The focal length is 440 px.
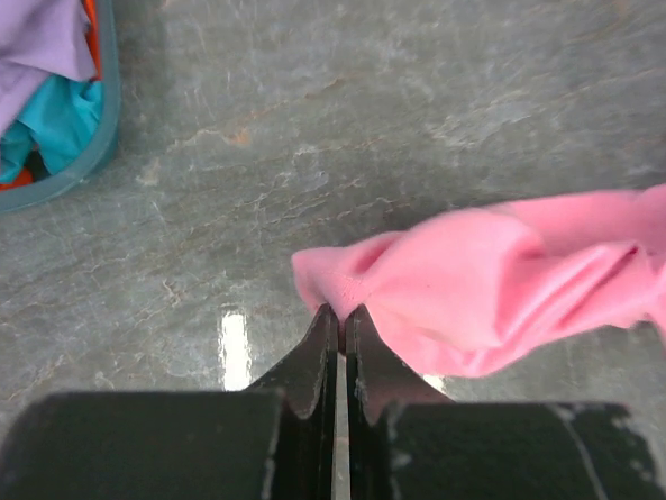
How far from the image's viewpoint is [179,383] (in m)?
0.355

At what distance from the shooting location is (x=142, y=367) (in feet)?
1.160

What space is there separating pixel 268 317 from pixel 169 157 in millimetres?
157

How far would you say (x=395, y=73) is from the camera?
39.5cm

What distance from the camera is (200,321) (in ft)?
1.183

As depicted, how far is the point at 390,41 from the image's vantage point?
39.7cm

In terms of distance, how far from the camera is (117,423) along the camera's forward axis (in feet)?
0.108

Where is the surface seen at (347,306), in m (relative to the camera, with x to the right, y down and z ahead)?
(0.005, 0.018, 0.137)

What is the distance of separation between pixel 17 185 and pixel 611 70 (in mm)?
529

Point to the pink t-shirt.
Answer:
(489, 284)

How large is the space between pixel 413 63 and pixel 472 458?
0.415m

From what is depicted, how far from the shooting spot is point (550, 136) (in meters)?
0.400

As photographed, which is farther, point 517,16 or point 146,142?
point 517,16

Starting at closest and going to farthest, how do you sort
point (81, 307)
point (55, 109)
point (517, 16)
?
1. point (55, 109)
2. point (81, 307)
3. point (517, 16)

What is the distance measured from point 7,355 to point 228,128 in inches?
9.87

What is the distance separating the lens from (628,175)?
40.1 cm

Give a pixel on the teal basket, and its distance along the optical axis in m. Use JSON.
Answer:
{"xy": [90, 155], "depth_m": 0.291}

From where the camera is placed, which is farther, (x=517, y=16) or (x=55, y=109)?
(x=517, y=16)

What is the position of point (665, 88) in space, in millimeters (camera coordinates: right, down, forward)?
(323, -157, 414)
